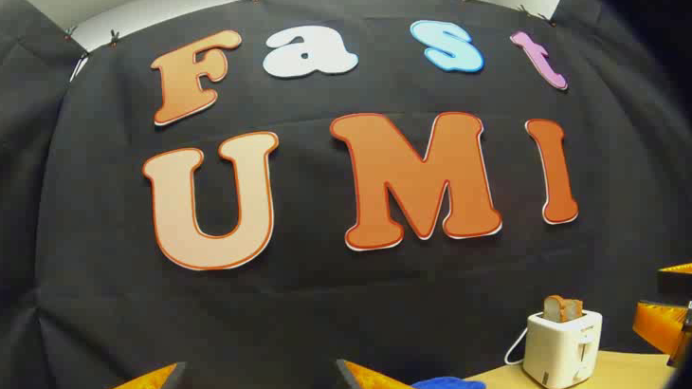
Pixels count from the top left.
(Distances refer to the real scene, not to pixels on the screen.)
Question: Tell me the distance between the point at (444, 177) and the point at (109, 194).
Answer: 78.6 centimeters

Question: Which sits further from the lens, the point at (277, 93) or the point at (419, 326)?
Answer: the point at (277, 93)

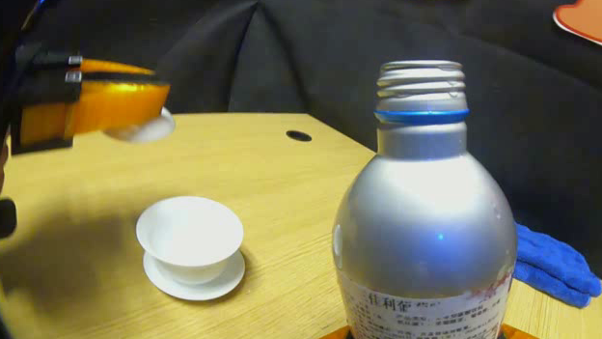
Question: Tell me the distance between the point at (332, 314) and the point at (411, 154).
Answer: 18.4 centimeters

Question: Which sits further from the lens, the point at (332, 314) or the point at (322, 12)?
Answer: the point at (322, 12)

